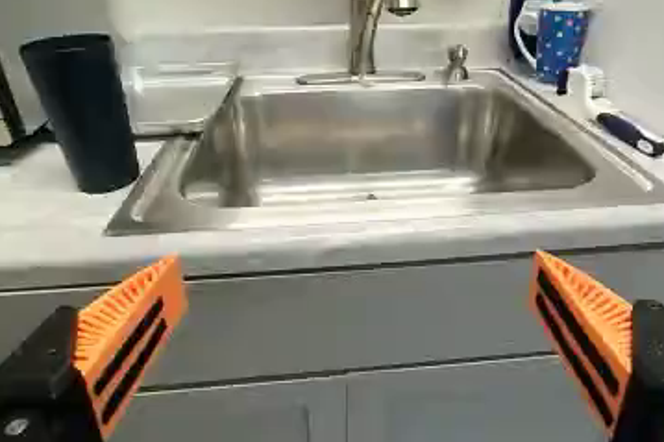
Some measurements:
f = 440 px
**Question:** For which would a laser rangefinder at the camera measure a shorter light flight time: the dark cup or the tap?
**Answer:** The dark cup

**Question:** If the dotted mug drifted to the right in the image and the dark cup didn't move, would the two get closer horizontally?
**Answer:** No

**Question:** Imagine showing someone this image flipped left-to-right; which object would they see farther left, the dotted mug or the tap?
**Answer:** The dotted mug

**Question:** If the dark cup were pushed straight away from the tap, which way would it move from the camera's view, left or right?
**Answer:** Left

